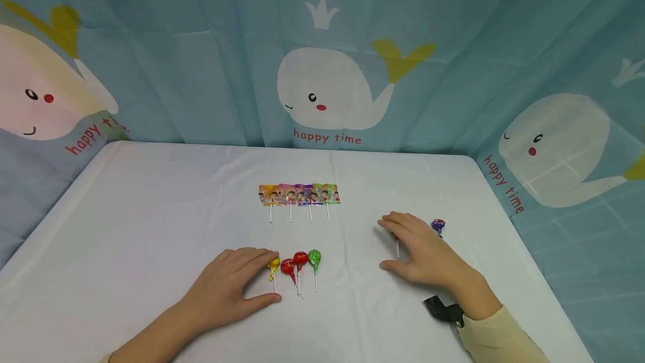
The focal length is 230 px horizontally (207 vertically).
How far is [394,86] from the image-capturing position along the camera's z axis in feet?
1.61

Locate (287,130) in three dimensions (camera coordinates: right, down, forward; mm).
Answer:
(-108, -150, 615)

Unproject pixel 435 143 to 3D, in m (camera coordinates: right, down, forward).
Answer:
(0.317, -0.125, 0.696)

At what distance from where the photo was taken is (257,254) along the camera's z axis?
15.91 inches

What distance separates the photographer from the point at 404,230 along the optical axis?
1.460 ft

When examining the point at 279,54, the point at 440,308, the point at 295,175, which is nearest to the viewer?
the point at 440,308

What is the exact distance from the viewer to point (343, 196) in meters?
0.56

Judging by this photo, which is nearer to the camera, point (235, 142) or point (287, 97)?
point (287, 97)

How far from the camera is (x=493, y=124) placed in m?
0.62

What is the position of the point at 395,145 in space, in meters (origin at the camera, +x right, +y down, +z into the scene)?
(0.192, -0.114, 0.672)

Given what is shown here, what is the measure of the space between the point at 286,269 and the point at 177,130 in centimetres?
46.4

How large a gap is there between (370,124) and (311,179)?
0.695ft

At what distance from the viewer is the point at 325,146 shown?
2.118 ft

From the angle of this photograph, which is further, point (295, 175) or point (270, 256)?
point (295, 175)

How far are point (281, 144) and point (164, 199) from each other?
0.31 m

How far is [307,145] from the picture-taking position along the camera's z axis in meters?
0.65

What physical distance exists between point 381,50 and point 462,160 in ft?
1.46

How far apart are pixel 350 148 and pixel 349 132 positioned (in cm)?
6.4

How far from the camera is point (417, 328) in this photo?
15.72 inches

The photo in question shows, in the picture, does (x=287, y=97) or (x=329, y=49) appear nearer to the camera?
(x=329, y=49)

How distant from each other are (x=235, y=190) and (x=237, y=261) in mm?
210

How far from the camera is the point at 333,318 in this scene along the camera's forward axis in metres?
0.40

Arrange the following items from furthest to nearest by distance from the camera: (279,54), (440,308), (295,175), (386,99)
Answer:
(295,175)
(386,99)
(279,54)
(440,308)
